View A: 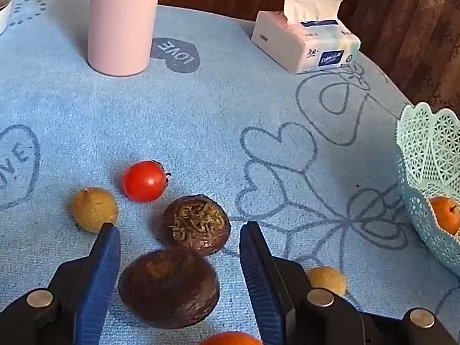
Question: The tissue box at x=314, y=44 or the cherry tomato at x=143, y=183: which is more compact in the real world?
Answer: The cherry tomato

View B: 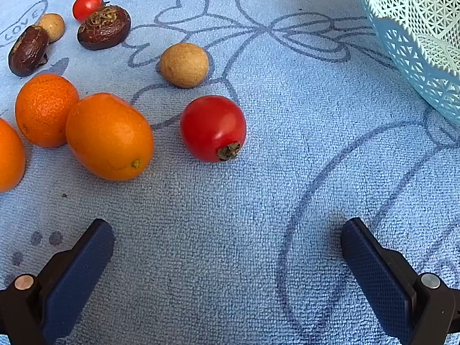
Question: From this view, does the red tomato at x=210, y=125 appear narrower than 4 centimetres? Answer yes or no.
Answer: Yes

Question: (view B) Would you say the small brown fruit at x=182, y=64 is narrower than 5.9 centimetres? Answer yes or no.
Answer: Yes

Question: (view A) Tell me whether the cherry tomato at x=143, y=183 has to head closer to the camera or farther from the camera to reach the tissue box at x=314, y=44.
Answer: Farther

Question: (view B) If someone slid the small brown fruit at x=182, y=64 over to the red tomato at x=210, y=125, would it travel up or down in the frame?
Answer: Down

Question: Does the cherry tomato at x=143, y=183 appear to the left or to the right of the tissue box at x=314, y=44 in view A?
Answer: Left

